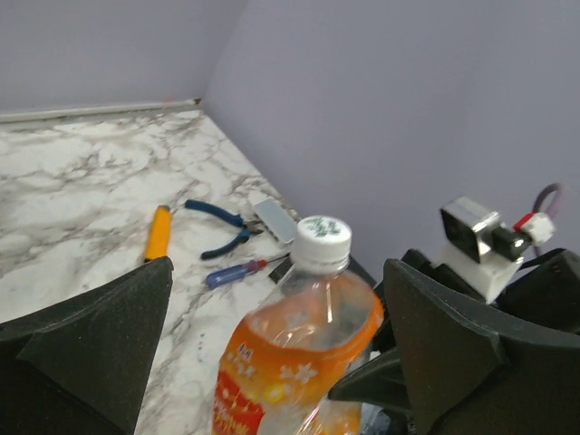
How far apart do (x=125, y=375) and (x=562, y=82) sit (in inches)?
26.01

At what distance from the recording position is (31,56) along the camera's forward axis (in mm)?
524

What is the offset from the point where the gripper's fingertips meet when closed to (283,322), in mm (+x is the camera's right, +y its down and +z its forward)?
(2, 34, 38)

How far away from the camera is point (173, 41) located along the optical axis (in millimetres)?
693

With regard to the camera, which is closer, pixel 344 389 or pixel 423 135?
pixel 344 389

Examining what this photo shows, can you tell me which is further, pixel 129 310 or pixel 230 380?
pixel 230 380

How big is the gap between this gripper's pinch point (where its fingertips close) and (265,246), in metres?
0.54

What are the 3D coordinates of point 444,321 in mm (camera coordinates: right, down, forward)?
(38, 25, 89)

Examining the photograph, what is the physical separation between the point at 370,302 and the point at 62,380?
16.7 centimetres

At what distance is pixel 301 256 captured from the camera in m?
0.19

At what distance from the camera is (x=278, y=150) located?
831 mm

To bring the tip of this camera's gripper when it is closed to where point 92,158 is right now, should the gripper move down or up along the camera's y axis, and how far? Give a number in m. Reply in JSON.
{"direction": "up", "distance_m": 0.126}

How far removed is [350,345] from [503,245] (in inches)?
5.60

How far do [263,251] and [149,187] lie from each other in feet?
0.77

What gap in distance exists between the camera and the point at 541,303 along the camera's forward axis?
0.28 metres

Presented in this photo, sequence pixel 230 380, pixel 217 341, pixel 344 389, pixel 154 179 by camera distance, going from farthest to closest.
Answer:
pixel 154 179 > pixel 217 341 > pixel 344 389 > pixel 230 380

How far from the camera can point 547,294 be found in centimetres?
27.9

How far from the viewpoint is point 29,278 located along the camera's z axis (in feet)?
1.40

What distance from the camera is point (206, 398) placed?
454 mm

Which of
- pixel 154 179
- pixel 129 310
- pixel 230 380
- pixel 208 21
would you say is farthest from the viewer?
pixel 208 21

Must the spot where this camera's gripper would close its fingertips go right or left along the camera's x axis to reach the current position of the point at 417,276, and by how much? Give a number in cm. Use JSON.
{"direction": "right", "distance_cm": 4.8}

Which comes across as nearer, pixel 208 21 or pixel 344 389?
pixel 344 389

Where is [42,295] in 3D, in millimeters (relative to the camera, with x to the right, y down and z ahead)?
(-302, 89, 422)

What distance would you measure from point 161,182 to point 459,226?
52.7 centimetres

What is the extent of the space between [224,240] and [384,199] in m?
0.34

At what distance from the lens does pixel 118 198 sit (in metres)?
0.57

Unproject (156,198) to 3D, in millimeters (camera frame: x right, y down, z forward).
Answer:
(-236, -40, 611)
